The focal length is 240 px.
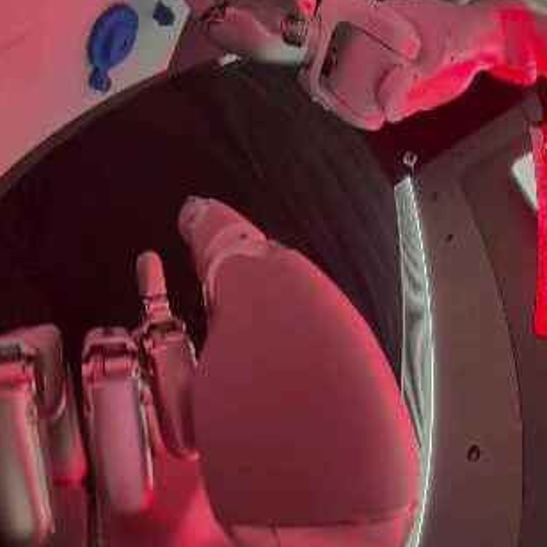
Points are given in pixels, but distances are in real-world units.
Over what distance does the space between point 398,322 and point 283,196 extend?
3.744ft

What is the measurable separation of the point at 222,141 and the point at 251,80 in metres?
0.58

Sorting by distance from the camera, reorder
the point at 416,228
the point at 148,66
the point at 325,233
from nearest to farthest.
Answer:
the point at 148,66 → the point at 325,233 → the point at 416,228

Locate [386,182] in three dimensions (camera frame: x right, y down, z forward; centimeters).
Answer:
(124.3, -79.7, 246.7)

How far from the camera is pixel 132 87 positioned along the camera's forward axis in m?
0.26

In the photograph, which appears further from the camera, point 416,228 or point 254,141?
point 416,228

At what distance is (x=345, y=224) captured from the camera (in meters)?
1.38

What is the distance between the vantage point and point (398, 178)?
2756 millimetres

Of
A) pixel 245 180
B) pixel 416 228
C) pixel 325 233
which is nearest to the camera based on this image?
pixel 245 180

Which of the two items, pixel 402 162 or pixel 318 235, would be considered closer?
pixel 318 235

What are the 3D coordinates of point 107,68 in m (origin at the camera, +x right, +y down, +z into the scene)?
(-0.155, -0.176, 0.173)

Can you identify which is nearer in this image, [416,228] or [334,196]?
[334,196]

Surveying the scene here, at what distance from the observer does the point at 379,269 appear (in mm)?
1561

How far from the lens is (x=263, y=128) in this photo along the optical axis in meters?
1.11

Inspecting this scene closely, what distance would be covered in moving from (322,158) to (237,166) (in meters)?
0.76

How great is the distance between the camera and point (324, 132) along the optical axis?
164.3cm

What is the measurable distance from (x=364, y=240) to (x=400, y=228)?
3.291 feet

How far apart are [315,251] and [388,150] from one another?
7.536 ft

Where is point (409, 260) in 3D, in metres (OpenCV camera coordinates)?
(1.197, -0.114, 1.978)

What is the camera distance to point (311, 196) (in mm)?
1209

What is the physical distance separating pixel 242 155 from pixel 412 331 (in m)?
1.50

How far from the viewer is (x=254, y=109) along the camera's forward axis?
1.12 metres

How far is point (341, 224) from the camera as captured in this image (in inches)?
53.14
